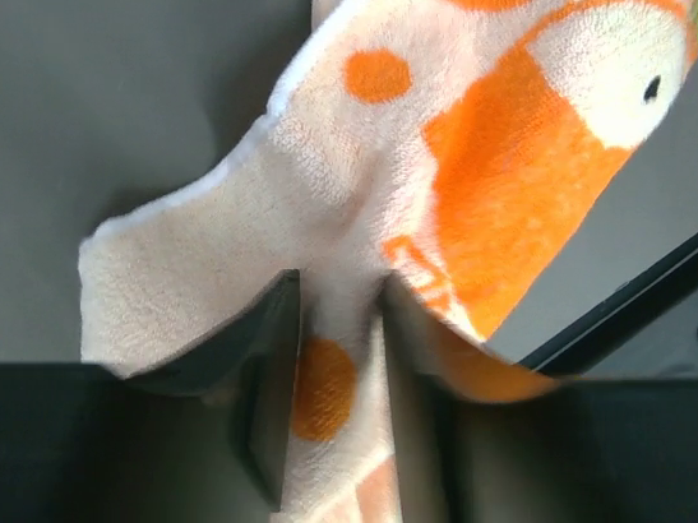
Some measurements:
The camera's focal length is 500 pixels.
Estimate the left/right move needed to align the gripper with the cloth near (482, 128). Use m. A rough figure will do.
Right by 0.04 m.

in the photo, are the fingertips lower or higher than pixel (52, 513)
Higher.

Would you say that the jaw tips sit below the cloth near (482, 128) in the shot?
Yes.

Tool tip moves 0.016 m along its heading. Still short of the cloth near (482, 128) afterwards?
Yes.

